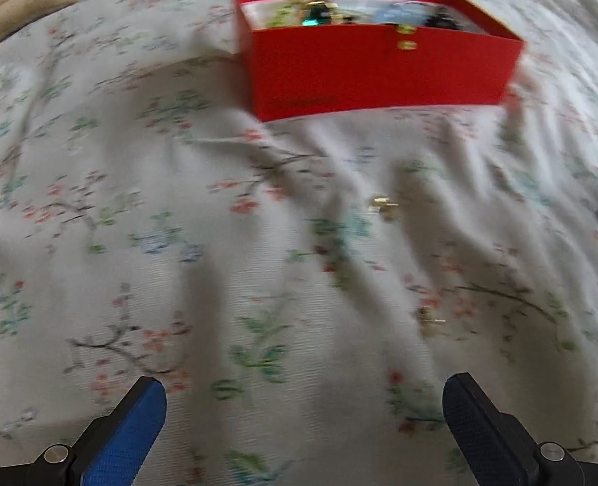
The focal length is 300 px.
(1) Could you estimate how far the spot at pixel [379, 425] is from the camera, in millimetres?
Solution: 109 millimetres
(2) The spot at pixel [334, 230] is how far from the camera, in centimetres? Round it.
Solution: 15 centimetres
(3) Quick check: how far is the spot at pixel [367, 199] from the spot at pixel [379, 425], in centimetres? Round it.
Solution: 10 centimetres
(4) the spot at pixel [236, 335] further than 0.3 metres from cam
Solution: no
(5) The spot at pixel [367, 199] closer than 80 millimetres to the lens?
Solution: no
